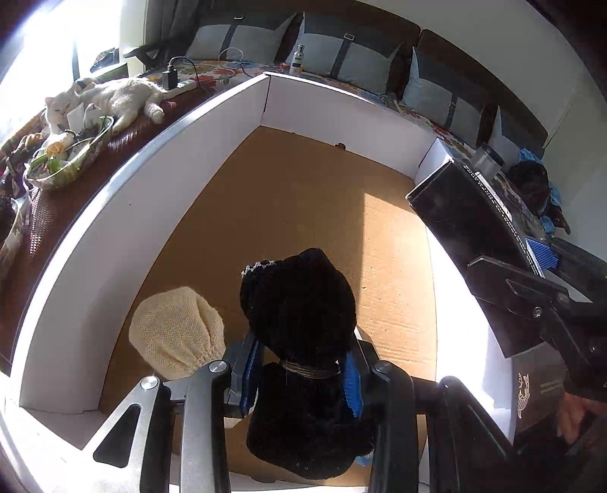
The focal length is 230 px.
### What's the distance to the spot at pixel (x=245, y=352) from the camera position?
About 3.4 inches

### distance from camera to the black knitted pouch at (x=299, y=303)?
About 3.6 inches

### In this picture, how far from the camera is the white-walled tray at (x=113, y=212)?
About 4.2 inches

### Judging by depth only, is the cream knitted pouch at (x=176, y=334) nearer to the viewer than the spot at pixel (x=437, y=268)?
Yes

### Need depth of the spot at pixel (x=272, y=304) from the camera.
About 3.5 inches

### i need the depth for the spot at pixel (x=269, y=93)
About 11.7 inches

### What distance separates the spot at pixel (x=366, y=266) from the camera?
About 9.2 inches

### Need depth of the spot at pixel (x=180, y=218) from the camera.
About 8.1 inches

